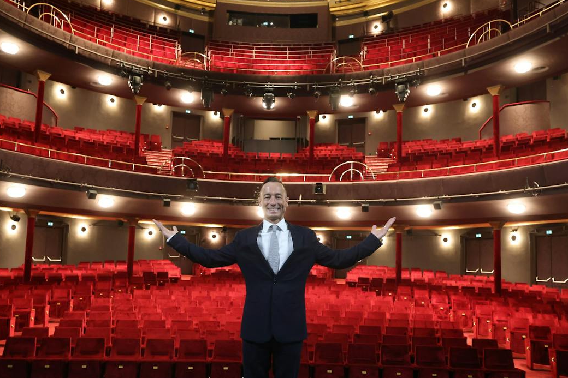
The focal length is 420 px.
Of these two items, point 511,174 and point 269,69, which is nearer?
point 511,174

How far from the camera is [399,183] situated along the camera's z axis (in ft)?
44.6

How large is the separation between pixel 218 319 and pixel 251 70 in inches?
542

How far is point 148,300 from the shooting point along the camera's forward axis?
9.54m

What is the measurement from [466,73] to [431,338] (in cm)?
1067

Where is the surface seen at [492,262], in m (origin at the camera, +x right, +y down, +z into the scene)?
(8.28, 2.95, 16.64)

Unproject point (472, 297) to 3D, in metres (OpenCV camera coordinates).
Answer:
(5.17, 3.00, 11.41)

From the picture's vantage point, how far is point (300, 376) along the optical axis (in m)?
5.19

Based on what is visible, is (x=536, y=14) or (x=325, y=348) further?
(x=536, y=14)

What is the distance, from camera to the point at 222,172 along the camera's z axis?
49.3ft

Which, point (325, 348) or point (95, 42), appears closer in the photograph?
point (325, 348)

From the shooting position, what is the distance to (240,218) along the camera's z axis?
1533 cm

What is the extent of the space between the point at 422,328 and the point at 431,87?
10968 mm

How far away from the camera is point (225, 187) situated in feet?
46.9

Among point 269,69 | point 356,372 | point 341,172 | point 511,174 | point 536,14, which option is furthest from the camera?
point 269,69

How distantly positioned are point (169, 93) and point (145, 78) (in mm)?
1270

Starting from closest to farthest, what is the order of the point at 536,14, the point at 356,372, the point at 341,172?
the point at 356,372 → the point at 536,14 → the point at 341,172

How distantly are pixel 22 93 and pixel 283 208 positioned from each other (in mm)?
18411

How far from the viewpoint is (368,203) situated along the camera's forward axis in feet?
45.9

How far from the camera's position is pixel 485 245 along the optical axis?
1698 cm

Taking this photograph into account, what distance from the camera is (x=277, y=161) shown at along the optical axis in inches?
672

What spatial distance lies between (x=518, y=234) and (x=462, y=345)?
39.1 ft

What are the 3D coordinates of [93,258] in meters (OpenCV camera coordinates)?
(-8.30, 3.05, 17.93)
